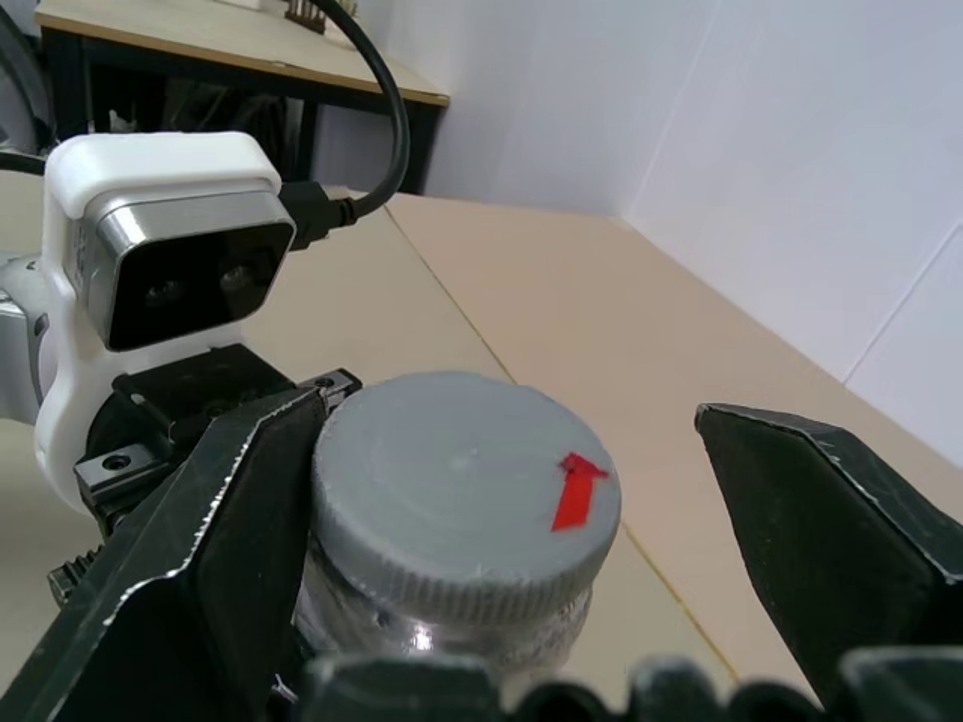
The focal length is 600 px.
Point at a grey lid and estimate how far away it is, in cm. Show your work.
Pixel: (450, 480)
Opposite edges: (315, 488), (618, 507)
Apparent size = sqrt((618 - 315)**2 + (507 - 488)**2) = 304 px
Physical size ~ 4.2 cm
Distance from the camera = focal length * physical size / apparent size = 600 * 4.2 / 304 = 8.3 cm
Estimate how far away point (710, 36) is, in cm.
77.5
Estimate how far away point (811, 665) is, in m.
0.07
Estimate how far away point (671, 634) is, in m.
0.30
